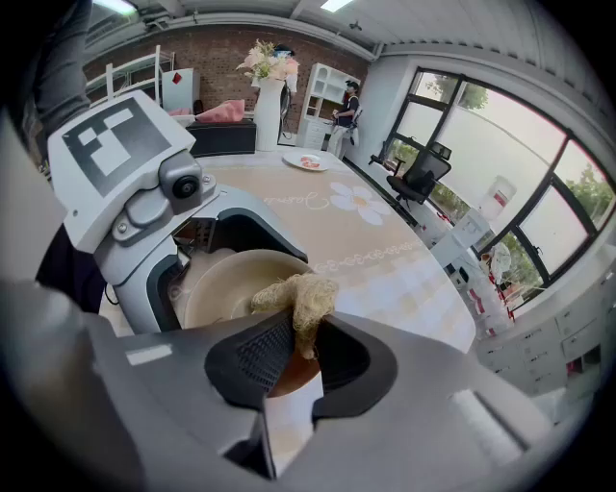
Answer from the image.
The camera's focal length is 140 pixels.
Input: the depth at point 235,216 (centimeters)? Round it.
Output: Approximately 12 cm.
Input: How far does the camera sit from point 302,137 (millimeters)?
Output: 2583 mm.
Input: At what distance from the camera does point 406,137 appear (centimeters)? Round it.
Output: Approximately 206 cm.
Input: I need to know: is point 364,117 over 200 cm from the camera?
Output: Yes
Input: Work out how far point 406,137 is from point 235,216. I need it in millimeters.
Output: My estimate is 3334 mm.
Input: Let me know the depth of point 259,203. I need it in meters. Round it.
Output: About 0.13 m from the camera.
